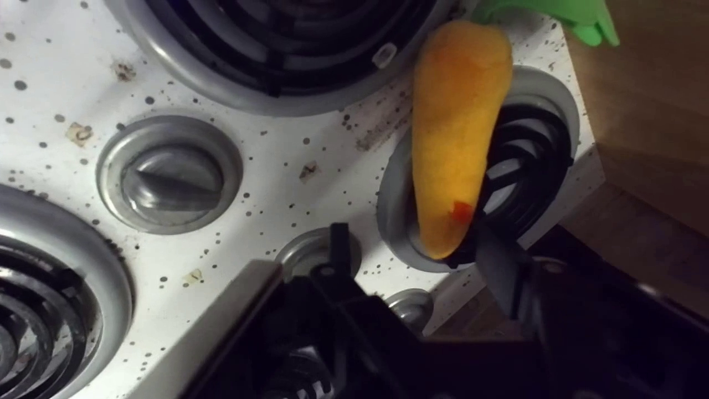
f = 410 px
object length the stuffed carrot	97 mm
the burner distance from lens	232 mm
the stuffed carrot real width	33 mm
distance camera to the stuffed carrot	164 mm
